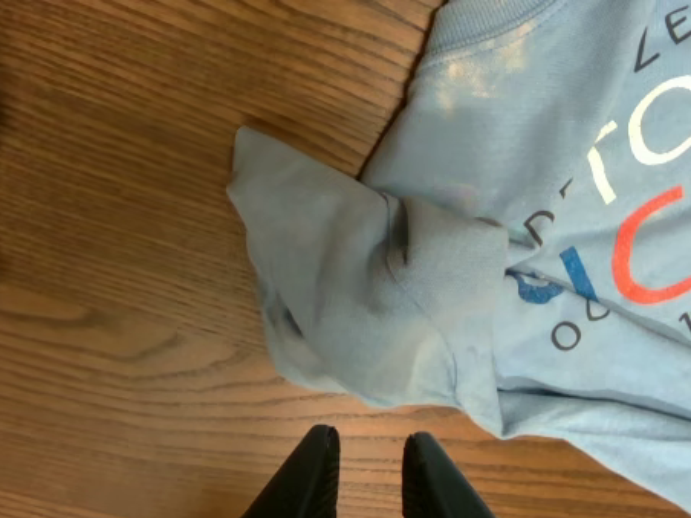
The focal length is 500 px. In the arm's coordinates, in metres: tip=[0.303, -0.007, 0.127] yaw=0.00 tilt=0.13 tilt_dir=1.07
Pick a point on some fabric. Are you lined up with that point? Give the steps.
Fabric: at (575, 275)
Where the gripper would land: (354, 260)
Offset right in the picture ≈ 0.104 m
Offset up in the picture ≈ -0.013 m
Picture right, in the arm's axes = (cos(yaw), sin(yaw)) = (cos(0.00), sin(0.00)) = (1.000, 0.000)
Picture up, in the arm's axes = (-sin(yaw), cos(yaw)) = (0.000, 1.000)
Move = offset right × picture right + offset up × picture up = 0.104 × (1.000, 0.000) + (-0.013) × (0.000, 1.000) = (0.104, -0.013) m
Target = tip + move = (0.303, -0.007) + (0.104, -0.013) = (0.407, -0.020) m
Length of the move = √(0.104² + (-0.013)²) = 0.105 m
Lined up (within 0.02 m)? 0.105 ≥ 0.02, so no
